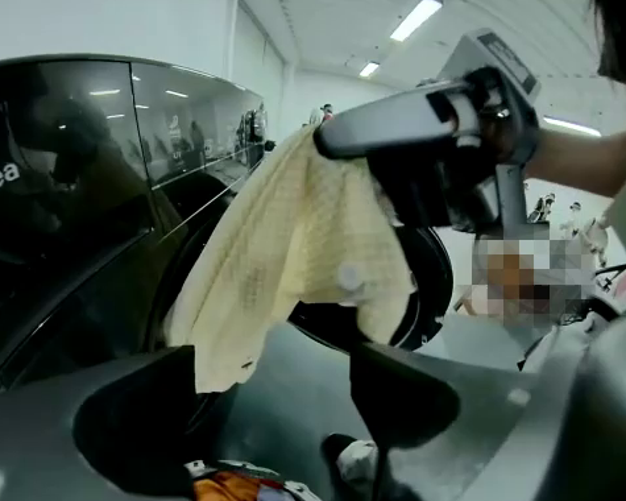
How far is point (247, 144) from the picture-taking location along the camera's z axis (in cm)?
28.6

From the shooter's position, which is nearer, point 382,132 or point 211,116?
point 382,132

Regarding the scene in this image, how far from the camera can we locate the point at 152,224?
120 mm

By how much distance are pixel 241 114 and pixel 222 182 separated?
4.56 inches

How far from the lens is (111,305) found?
8.9 cm

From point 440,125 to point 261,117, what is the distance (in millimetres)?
329

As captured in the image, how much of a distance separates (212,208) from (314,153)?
0.520 feet

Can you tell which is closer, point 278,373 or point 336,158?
point 336,158

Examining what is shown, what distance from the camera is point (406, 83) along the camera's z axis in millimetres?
4042

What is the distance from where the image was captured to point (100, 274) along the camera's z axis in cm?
7.9

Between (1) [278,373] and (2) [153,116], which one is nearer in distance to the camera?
(2) [153,116]

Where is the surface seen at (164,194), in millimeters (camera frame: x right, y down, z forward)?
(-116, -46, 127)

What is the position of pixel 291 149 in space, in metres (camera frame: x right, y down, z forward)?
(-0.011, -0.059, 0.108)

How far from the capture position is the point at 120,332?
0.10 metres

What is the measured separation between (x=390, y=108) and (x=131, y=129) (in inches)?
6.06

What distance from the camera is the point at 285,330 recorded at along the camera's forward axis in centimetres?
85.9

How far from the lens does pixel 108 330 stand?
0.285 feet
